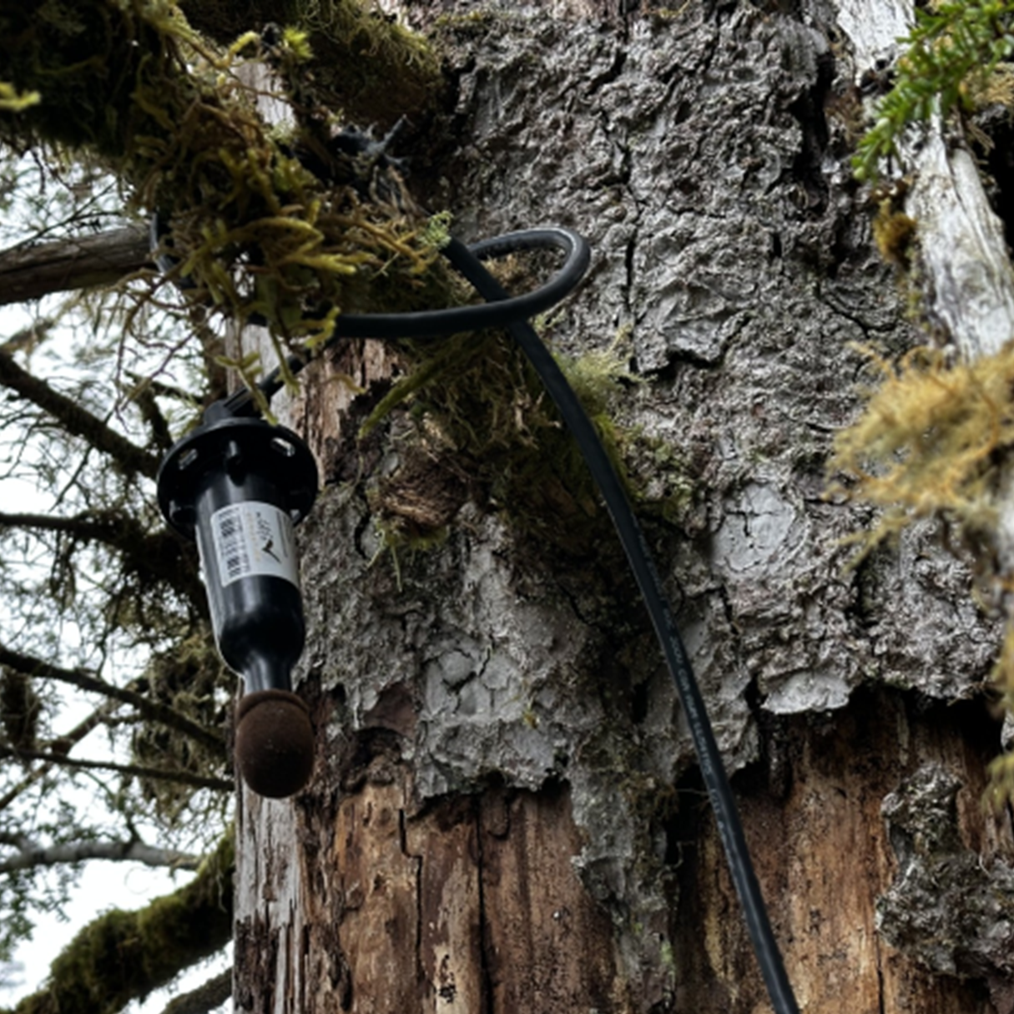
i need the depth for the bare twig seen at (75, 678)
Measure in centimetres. About 104 centimetres from the camera.
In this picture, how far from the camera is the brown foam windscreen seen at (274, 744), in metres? I'd estimate 0.60 metres.
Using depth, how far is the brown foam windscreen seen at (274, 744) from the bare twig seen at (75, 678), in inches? About 18 inches, straight-line.
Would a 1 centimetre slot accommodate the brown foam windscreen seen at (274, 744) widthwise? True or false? false
